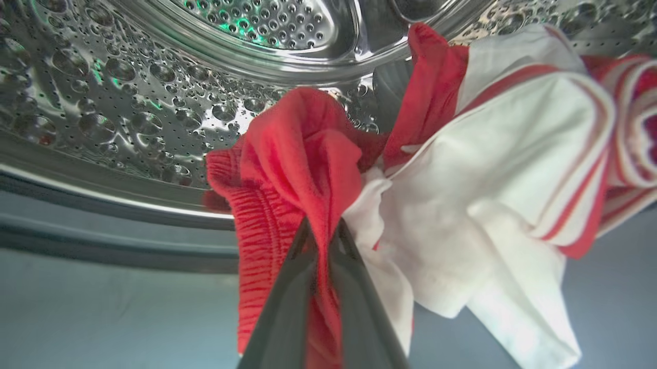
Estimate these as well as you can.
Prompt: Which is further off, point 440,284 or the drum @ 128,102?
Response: drum @ 128,102

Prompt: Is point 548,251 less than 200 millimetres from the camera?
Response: yep

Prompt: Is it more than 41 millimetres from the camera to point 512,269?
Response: yep

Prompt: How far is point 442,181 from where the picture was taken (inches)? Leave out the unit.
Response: 4.2

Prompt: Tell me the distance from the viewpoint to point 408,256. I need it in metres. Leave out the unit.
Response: 0.110

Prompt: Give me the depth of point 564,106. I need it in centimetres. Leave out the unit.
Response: 7.6

